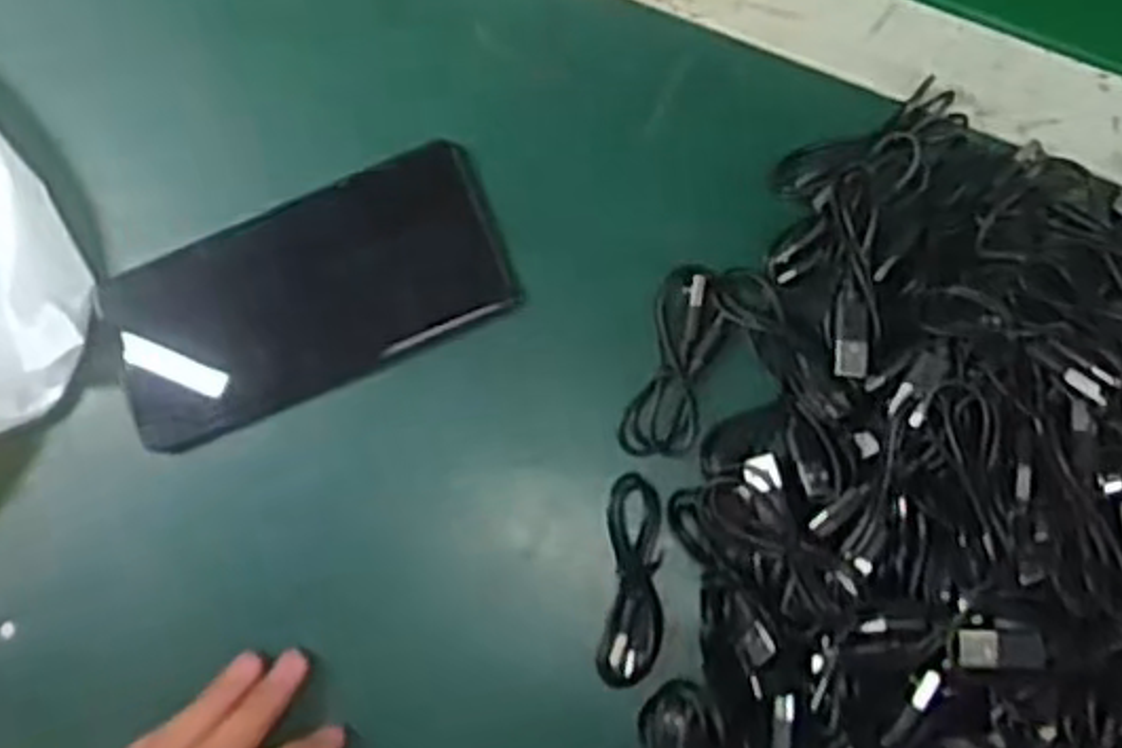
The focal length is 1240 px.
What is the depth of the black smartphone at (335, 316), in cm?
49.8
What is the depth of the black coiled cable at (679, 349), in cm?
48.5
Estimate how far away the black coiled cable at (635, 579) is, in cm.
48.1
